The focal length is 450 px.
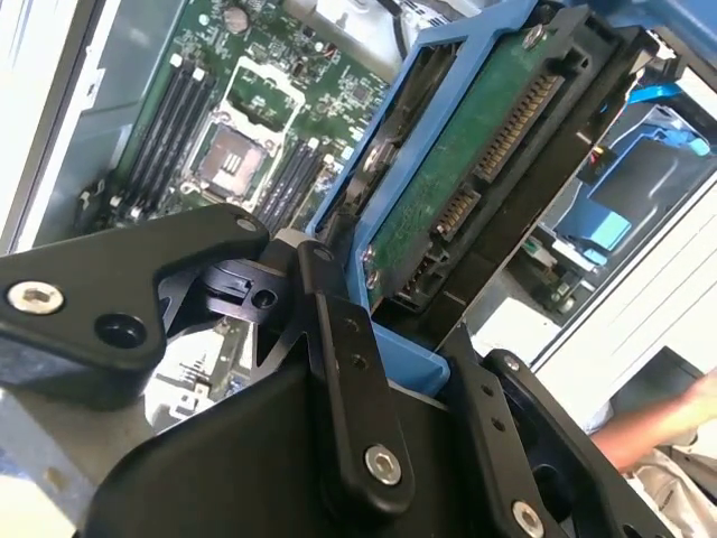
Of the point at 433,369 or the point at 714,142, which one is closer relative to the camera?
the point at 433,369

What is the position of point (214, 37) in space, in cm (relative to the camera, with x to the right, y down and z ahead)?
(-13.0, -21.0, 40.2)

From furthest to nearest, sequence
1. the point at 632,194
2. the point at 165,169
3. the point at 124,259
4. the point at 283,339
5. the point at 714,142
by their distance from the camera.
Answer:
the point at 165,169 → the point at 632,194 → the point at 714,142 → the point at 283,339 → the point at 124,259

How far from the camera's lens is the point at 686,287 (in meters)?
0.60

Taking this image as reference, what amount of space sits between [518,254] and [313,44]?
0.928ft

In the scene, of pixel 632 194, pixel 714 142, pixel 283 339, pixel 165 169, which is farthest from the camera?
pixel 165 169

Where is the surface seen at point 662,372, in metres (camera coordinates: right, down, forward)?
(0.678, 0.234, 0.972)

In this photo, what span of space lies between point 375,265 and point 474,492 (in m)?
0.07

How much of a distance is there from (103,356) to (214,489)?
0.02 meters

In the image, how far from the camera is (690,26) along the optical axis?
95mm

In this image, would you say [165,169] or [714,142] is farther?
[165,169]

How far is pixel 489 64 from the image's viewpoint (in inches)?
4.81

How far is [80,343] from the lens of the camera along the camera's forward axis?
62 mm

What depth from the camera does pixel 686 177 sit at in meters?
0.35

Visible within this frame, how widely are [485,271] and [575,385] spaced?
24.97 inches

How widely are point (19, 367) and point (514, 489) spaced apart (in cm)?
7.8

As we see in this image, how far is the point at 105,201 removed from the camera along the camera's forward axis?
1.473 feet

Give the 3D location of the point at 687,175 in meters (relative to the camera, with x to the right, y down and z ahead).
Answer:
(0.265, -0.073, 0.351)

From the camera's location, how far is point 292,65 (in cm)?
41.4

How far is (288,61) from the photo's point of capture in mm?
413

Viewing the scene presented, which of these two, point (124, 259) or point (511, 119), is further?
point (511, 119)

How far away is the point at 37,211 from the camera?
30.9 centimetres

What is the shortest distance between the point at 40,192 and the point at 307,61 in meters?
0.25
